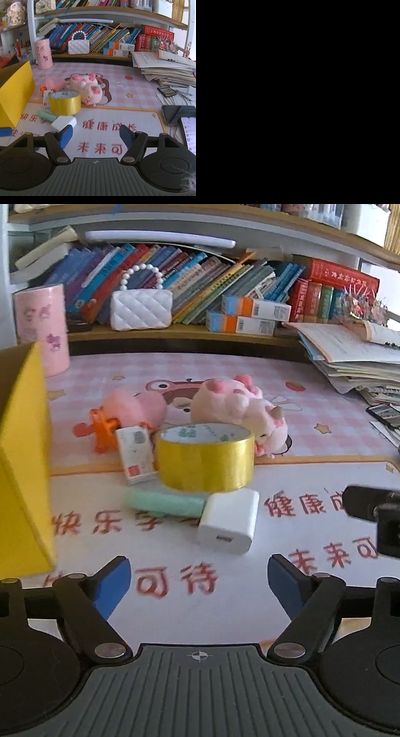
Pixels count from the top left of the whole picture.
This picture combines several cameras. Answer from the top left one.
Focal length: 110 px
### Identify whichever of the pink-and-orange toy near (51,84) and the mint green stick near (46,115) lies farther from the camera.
The pink-and-orange toy.

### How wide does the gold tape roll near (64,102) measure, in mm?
Roughly 83 mm.

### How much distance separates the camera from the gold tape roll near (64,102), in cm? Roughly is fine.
Estimated at 26 cm.

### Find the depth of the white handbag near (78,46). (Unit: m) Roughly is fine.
Depth: 0.59 m.

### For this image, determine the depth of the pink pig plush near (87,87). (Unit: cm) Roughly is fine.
30 cm, roughly.

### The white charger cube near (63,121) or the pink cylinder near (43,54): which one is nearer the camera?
The white charger cube is nearer.

